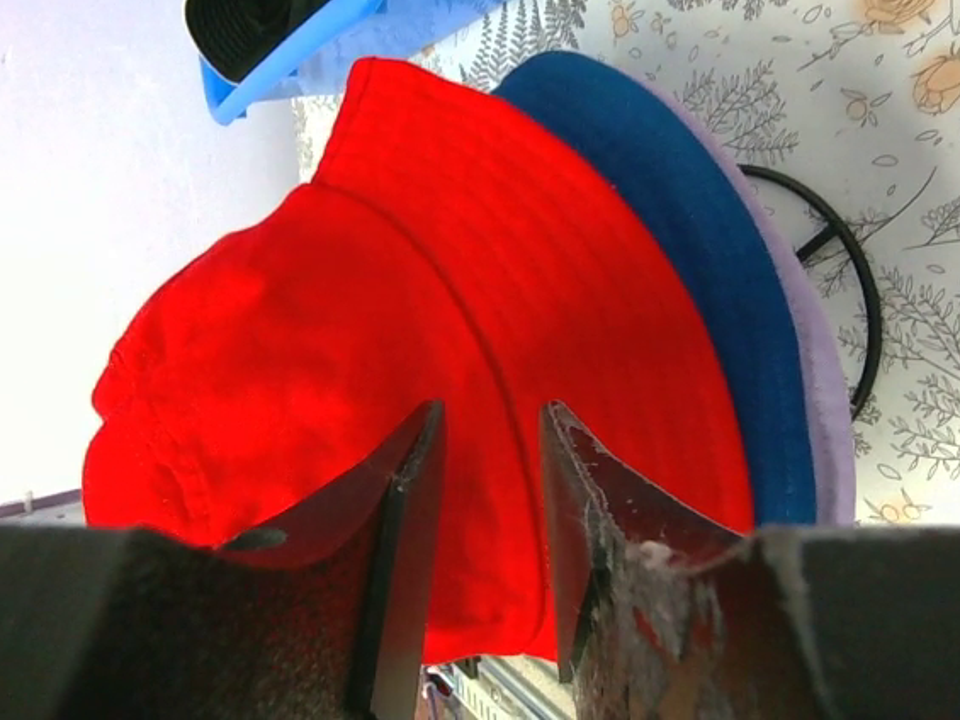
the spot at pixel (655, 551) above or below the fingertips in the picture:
below
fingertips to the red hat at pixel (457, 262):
4.1 cm
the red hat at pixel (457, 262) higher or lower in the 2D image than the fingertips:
higher
